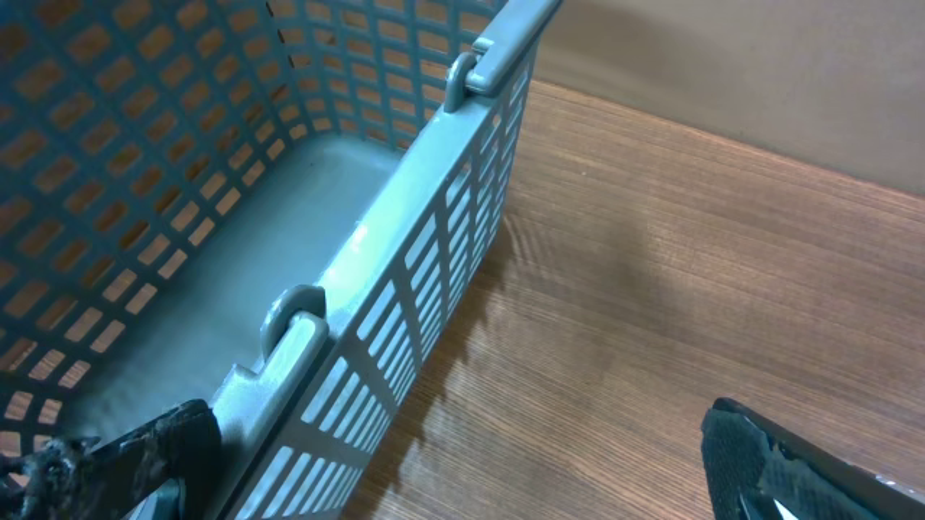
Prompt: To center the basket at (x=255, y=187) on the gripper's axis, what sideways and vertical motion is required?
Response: The gripper should go 20.3 centimetres left and 6.3 centimetres down.

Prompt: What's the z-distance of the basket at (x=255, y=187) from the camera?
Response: Depth: 45.3 centimetres.

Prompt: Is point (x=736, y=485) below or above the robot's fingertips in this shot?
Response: In the shot, point (x=736, y=485) is below the robot's fingertips.

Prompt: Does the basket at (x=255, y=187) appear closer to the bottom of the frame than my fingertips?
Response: No.

